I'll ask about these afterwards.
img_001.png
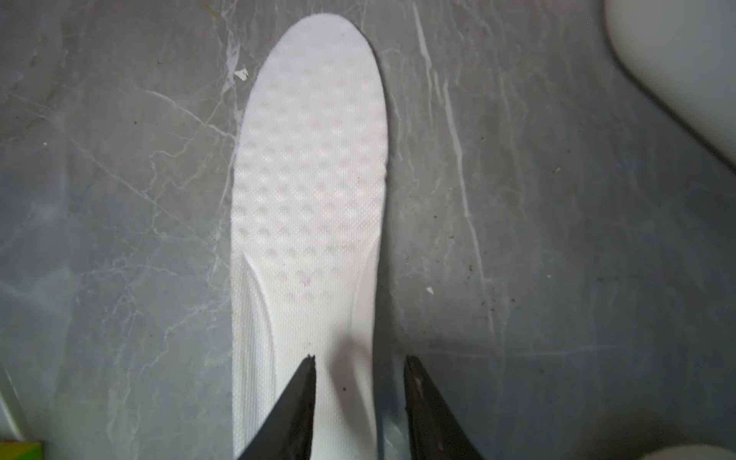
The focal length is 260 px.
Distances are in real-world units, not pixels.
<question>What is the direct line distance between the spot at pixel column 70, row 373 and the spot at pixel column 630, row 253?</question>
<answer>265 millimetres.</answer>
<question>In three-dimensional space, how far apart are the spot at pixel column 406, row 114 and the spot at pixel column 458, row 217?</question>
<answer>50 millimetres.</answer>
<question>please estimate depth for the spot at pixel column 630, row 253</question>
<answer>102 millimetres.</answer>
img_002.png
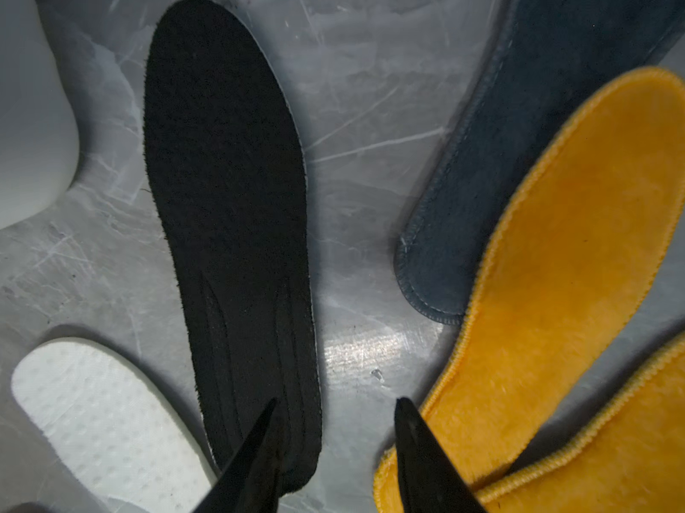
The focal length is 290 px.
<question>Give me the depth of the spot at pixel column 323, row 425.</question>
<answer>171 millimetres.</answer>
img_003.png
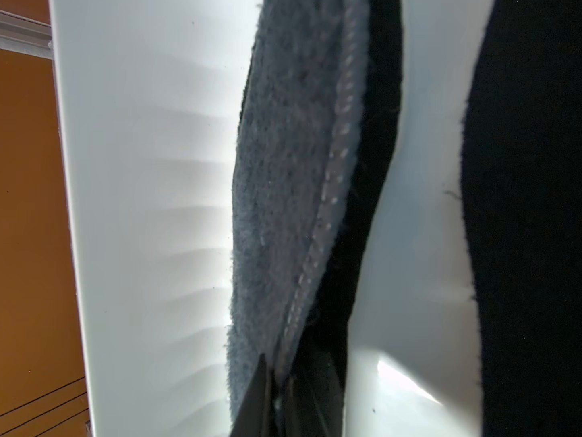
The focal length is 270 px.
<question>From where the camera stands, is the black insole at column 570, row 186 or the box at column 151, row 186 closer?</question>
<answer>The black insole.</answer>
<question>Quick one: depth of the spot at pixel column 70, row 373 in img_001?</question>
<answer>133 millimetres.</answer>
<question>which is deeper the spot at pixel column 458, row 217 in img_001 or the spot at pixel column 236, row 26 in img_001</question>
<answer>The spot at pixel column 236, row 26 in img_001.</answer>
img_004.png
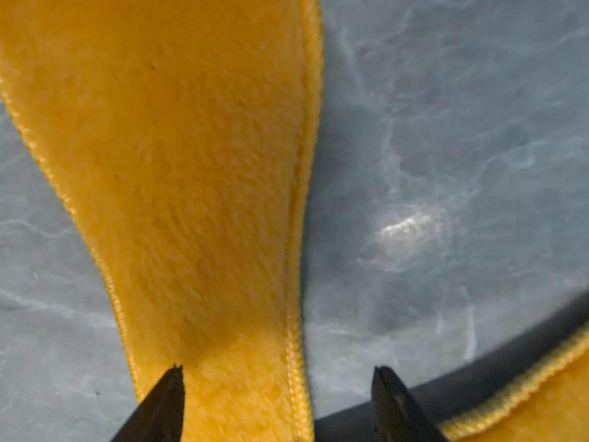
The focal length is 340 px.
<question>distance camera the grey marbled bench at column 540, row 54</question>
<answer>86 millimetres.</answer>
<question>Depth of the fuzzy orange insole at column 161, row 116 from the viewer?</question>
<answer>86 millimetres.</answer>
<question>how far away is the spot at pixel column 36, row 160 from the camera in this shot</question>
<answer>91 millimetres.</answer>
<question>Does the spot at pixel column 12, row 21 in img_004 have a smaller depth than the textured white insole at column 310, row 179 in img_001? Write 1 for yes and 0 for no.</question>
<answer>1</answer>
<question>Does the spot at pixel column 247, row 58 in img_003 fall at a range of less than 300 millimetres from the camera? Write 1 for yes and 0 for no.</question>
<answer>1</answer>
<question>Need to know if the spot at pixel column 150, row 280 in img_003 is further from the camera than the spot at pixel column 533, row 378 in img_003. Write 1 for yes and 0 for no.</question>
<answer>1</answer>
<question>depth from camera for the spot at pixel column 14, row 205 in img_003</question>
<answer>447 millimetres.</answer>
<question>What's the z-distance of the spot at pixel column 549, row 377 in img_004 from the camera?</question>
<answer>109 millimetres.</answer>
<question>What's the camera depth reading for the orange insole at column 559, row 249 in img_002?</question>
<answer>135 millimetres.</answer>
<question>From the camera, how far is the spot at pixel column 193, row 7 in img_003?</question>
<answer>123 millimetres.</answer>
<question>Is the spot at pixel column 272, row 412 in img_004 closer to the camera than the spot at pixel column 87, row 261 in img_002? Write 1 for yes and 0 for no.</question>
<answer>1</answer>
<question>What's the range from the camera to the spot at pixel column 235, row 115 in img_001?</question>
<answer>133 millimetres.</answer>
